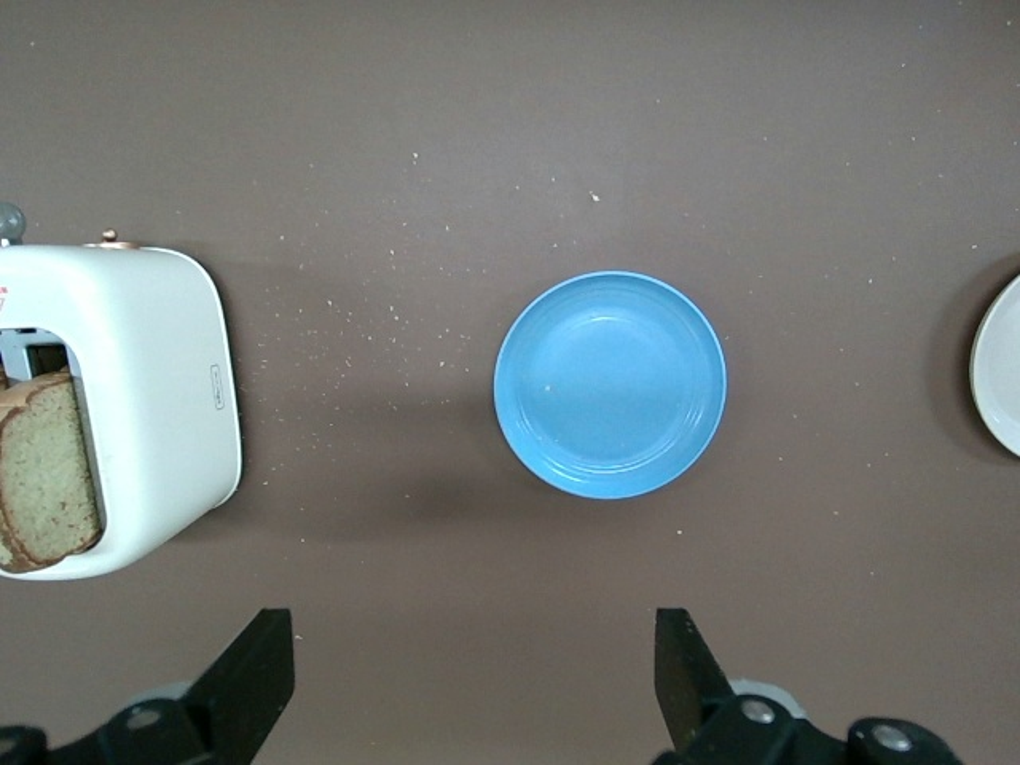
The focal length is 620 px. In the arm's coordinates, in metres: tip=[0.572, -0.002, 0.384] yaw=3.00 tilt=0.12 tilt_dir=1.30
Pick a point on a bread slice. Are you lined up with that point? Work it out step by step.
Bread slice: at (48, 494)
Where the gripper would land: (509, 372)
Error right in the image: about -0.271 m
Error up in the image: about -0.036 m
Image right, in the arm's axes = (cos(yaw), sin(yaw)) = (cos(3.00), sin(3.00)) = (-0.990, 0.141)
Image up, in the arm's axes = (-sin(yaw), cos(yaw)) = (-0.141, -0.990)
Move = error right * image right + error up * image up = -0.271 * (-0.990, 0.141) + (-0.036) * (-0.141, -0.990) = (0.273, -0.003) m
Target = tip + move = (0.572, -0.002) + (0.273, -0.003) = (0.845, -0.005) m
Distance to move = sqrt(0.273^2 + (-0.003)^2) = 0.273 m
Lined up (within 0.02 m)? 0.273 >= 0.02, so no
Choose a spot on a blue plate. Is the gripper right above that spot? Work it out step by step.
Blue plate: at (611, 367)
Where the gripper would land: (509, 372)
Error right in the image: about 0.089 m
Error up in the image: about 0.001 m
Image right, in the arm's axes = (cos(yaw), sin(yaw)) = (cos(3.00), sin(3.00)) = (-0.990, 0.141)
Image up, in the arm's axes = (-sin(yaw), cos(yaw)) = (-0.141, -0.990)
Move = error right * image right + error up * image up = 0.089 * (-0.990, 0.141) + 0.001 * (-0.141, -0.990) = (-0.088, 0.012) m
Target = tip + move = (0.572, -0.002) + (-0.088, 0.012) = (0.484, 0.010) m
Distance to move = sqrt((-0.088)^2 + 0.012^2) = 0.089 m
Lined up (within 0.02 m)? 0.089 >= 0.02, so no
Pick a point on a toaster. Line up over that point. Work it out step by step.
Toaster: at (133, 314)
Where the gripper would land: (509, 372)
Error right in the image: about -0.246 m
Error up in the image: about 0.065 m
Image right, in the arm's axes = (cos(yaw), sin(yaw)) = (cos(3.00), sin(3.00)) = (-0.990, 0.141)
Image up, in the arm's axes = (-sin(yaw), cos(yaw)) = (-0.141, -0.990)
Move = error right * image right + error up * image up = -0.246 * (-0.990, 0.141) + 0.065 * (-0.141, -0.990) = (0.234, -0.099) m
Target = tip + move = (0.572, -0.002) + (0.234, -0.099) = (0.806, -0.101) m
Distance to move = sqrt(0.234^2 + (-0.099)^2) = 0.254 m
Already lined up (within 0.02 m)? 0.254 >= 0.02, so no
